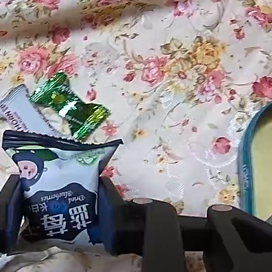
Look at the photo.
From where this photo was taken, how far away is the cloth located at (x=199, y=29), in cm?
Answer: 29.1 centimetres
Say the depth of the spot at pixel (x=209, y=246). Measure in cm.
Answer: 8.9 centimetres
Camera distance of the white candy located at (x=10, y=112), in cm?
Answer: 26.7 centimetres
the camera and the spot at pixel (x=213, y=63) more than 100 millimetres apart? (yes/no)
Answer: yes
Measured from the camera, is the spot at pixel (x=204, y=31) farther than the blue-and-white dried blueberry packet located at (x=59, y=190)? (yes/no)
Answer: yes
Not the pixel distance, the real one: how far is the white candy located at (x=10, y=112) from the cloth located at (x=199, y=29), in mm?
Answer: 166 millimetres
